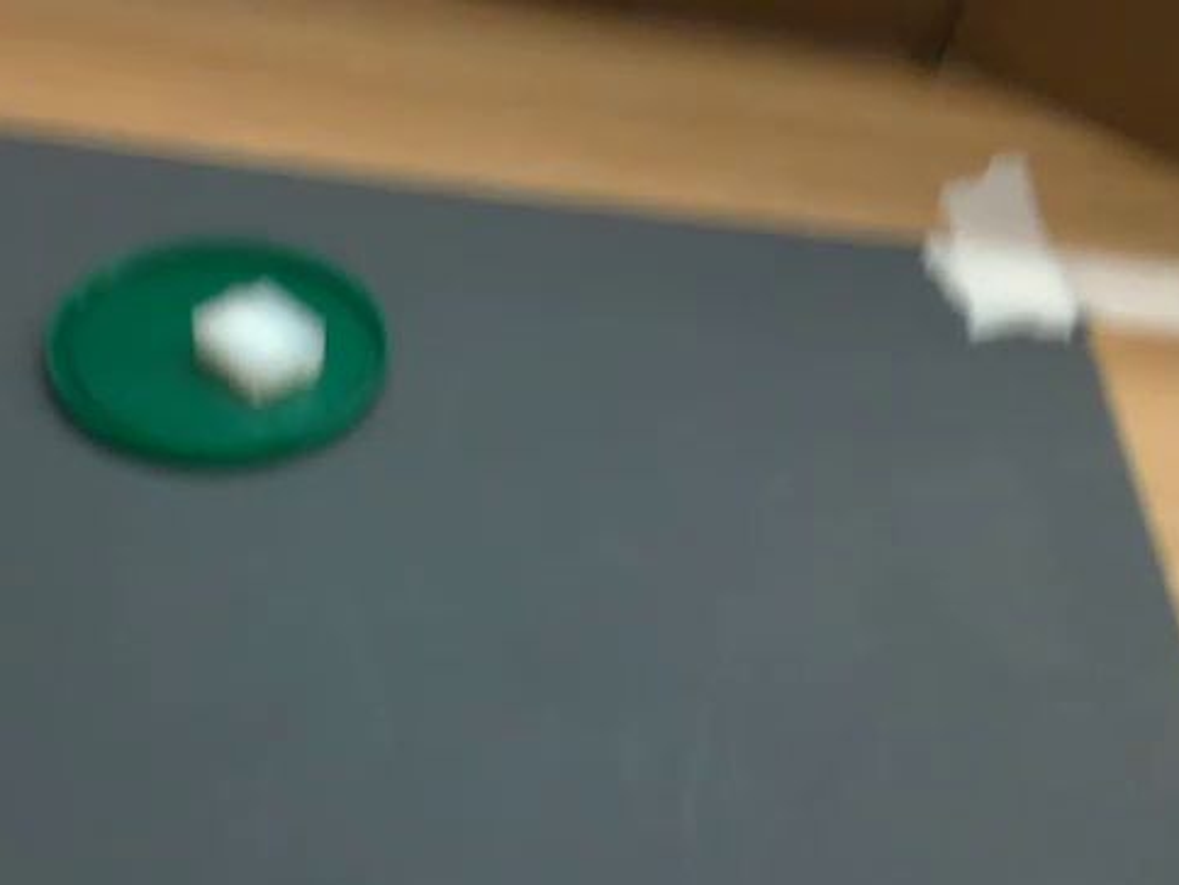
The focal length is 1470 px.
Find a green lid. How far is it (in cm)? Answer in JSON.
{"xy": [123, 393], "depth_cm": 36.7}
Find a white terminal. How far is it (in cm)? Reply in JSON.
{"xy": [254, 340], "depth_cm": 37.2}
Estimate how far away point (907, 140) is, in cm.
48.9
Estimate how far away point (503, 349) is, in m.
0.396
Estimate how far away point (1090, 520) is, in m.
0.366
